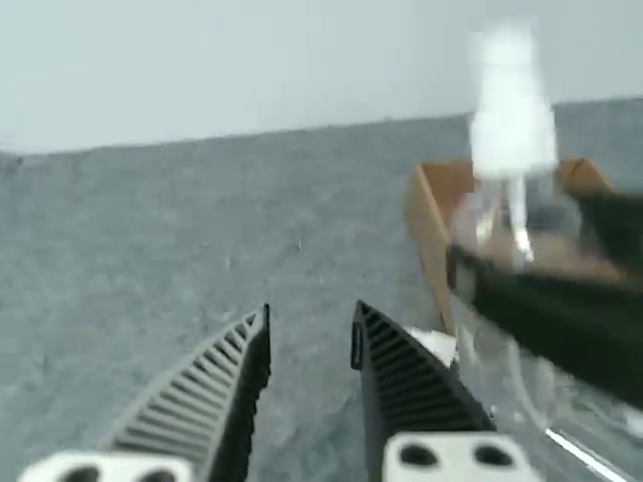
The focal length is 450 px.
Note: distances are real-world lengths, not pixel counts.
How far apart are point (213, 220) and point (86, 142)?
0.263 m

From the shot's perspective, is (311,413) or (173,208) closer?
(311,413)

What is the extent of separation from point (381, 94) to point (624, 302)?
57.3 cm

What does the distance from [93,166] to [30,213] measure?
0.090 meters

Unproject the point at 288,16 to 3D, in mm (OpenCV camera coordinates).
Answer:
(-37, -273, 544)

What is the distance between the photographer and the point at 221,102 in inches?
23.61

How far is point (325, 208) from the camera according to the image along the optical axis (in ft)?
1.612

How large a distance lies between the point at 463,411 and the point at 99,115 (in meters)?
0.618

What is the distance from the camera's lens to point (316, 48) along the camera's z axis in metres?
0.576

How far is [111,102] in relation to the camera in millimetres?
574

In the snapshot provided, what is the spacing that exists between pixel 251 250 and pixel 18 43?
0.367 m

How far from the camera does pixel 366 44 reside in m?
0.581

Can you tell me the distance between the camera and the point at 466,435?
7.6 cm

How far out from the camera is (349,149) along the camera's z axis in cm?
56.8

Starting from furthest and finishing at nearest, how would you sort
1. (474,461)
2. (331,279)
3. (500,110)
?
1. (331,279)
2. (500,110)
3. (474,461)

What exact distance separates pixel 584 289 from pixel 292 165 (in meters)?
0.457

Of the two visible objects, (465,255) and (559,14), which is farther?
(559,14)

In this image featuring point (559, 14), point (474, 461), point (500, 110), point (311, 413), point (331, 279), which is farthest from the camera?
point (559, 14)

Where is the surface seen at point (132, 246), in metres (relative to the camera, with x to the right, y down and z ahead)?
(-0.186, 0.002, 0.450)

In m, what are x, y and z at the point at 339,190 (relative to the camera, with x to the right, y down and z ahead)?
(0.021, -0.062, 0.513)

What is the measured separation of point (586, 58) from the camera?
0.628 metres

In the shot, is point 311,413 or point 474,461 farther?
point 311,413

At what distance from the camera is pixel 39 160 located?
559mm
